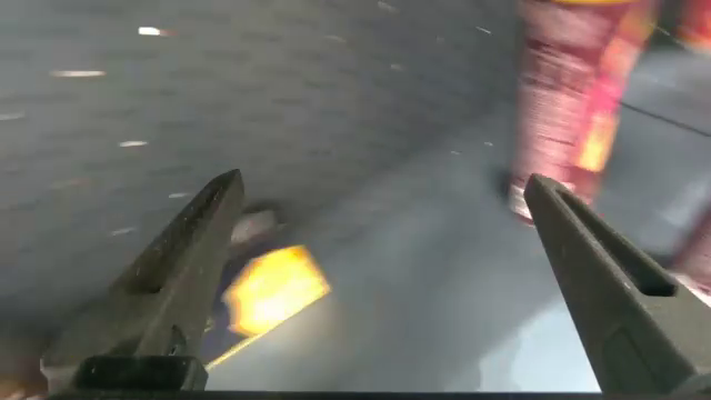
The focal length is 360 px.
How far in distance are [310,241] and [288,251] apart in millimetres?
64

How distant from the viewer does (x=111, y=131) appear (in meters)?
0.216

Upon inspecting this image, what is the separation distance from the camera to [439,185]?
39.9cm

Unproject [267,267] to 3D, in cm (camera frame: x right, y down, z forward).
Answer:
(-6.9, 4.9, 28.7)

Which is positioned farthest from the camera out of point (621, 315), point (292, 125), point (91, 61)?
point (292, 125)

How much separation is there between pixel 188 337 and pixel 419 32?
0.931ft

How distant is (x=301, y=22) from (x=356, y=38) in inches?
1.76

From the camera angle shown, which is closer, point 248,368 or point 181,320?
point 181,320

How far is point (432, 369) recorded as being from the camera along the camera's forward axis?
27.3 centimetres

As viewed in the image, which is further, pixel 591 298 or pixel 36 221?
pixel 36 221

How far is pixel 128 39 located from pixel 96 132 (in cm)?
5.8

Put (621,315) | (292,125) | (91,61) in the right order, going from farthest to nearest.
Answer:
(292,125), (91,61), (621,315)

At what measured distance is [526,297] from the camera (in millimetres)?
294

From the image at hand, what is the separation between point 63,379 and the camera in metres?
0.061

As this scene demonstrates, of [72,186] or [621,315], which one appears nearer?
[621,315]

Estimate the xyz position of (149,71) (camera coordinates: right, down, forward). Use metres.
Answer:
(-0.119, -0.078, 0.210)

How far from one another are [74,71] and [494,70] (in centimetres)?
34.2

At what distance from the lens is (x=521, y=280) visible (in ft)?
0.998

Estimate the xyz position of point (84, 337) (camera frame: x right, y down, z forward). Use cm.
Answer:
(-4.9, 2.4, 6.6)

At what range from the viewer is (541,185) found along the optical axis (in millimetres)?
112

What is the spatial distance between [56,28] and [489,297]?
0.331 meters

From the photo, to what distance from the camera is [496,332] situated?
28.0 cm

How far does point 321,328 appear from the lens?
31.9cm
